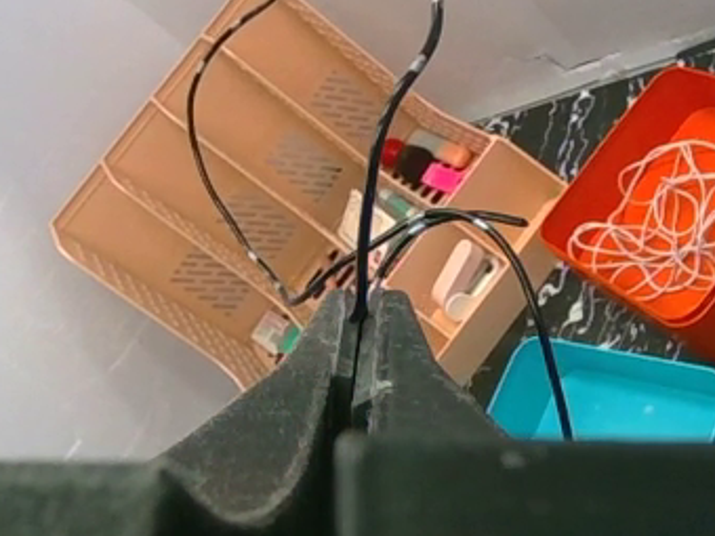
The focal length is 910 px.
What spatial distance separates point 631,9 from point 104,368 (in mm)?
631

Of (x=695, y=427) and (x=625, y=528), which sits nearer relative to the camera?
(x=625, y=528)

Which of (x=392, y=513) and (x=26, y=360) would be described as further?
(x=26, y=360)

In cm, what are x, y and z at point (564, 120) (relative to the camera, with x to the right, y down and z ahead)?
(20.4, -14.5, 87.9)

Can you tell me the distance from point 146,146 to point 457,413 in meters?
0.86

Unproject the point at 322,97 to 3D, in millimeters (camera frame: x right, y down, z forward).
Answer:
(-36, -182, 967)

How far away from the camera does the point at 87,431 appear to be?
0.94 metres

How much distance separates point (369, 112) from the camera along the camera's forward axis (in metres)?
0.99

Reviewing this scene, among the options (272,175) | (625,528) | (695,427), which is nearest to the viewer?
(625,528)

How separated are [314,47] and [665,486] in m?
0.94

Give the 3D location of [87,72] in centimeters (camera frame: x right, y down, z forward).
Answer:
(-28.9, -21.1, 98.3)

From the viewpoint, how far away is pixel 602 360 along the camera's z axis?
64.5 cm

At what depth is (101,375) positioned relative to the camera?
958mm

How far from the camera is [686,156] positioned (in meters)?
0.72

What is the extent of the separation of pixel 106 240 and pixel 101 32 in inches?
9.55

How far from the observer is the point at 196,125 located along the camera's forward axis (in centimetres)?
92.1

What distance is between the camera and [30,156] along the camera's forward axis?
3.059ft

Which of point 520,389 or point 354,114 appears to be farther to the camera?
point 354,114

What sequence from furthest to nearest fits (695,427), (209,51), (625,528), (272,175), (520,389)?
(272,175), (209,51), (520,389), (695,427), (625,528)

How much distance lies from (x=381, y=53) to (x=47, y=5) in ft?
1.17

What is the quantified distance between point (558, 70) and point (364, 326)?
2.734ft

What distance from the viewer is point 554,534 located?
32mm

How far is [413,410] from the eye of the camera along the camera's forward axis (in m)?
0.09
